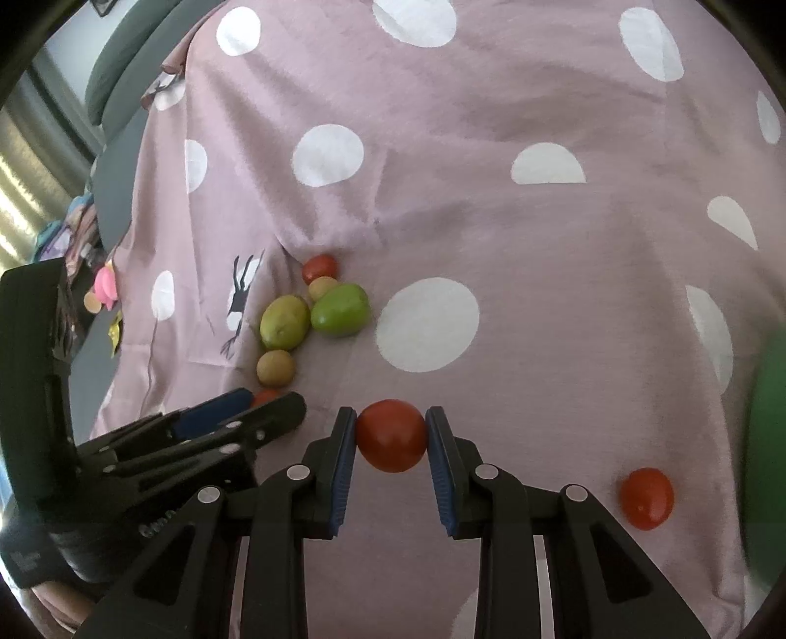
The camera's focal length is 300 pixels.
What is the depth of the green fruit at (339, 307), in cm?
19.2
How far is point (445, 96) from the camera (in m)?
0.188
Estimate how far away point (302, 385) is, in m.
0.199
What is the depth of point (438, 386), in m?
0.167
